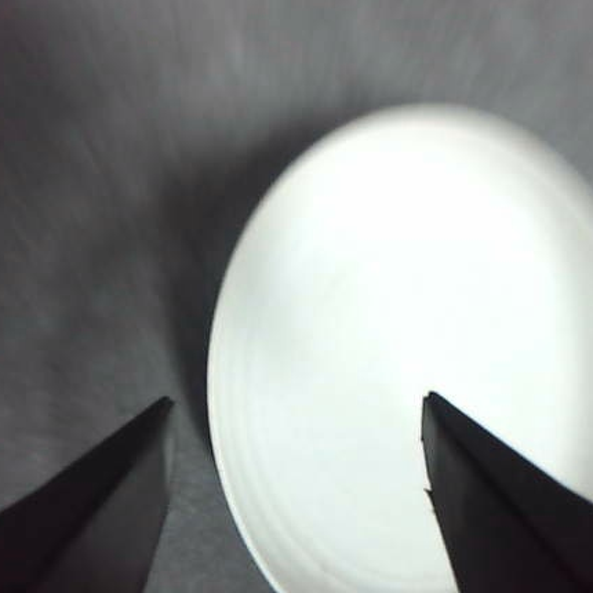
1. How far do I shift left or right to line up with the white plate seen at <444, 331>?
right by 6.0 cm
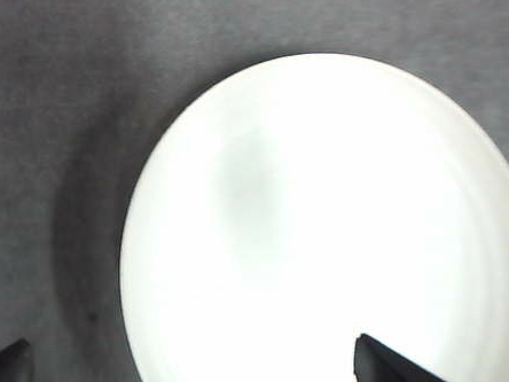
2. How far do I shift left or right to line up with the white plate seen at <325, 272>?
right by 6.2 cm
